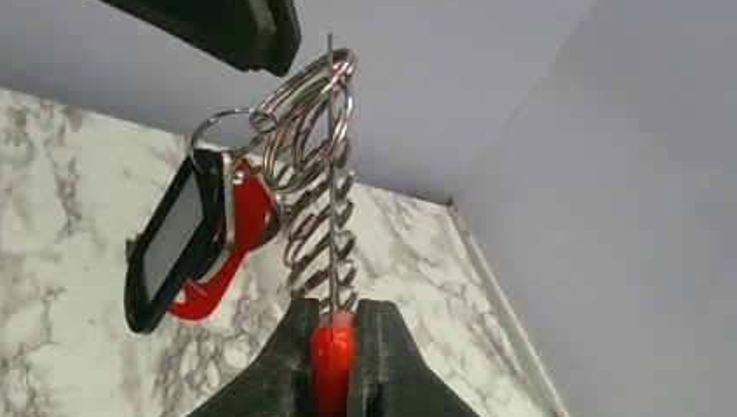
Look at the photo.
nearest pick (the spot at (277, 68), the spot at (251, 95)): The spot at (277, 68).
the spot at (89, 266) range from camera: 24.2 inches.
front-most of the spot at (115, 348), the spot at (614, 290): The spot at (115, 348).
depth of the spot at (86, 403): 20.5 inches.
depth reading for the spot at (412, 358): 4.4 inches.
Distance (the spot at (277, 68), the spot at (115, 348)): 16.7 inches.
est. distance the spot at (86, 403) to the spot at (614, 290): 20.5 inches.
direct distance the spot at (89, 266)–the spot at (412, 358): 21.9 inches.
